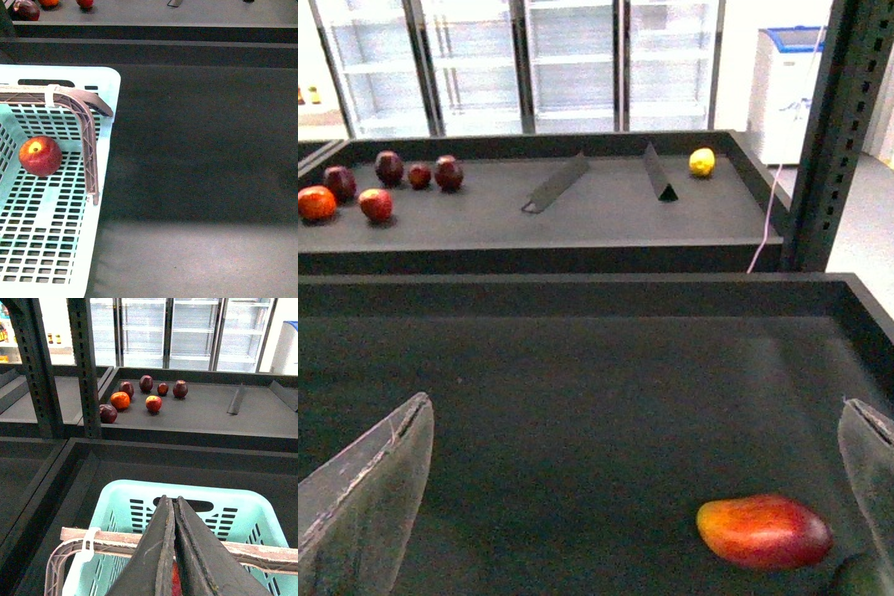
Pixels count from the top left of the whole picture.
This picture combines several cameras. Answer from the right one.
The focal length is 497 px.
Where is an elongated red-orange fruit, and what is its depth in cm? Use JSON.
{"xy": [764, 529], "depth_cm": 45.9}
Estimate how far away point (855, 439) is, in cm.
9.5
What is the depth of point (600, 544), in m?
0.49
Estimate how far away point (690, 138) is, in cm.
154.5
